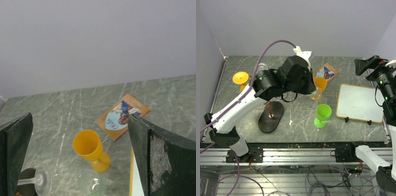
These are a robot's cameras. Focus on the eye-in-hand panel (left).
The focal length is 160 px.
Question: Do we move right or left to line up with the orange cup @ (89,149)?
Answer: Right.

Question: The orange cup @ (89,149) — how far ahead of the fingertips along the approach axis?
Answer: Approx. 12.6 centimetres.

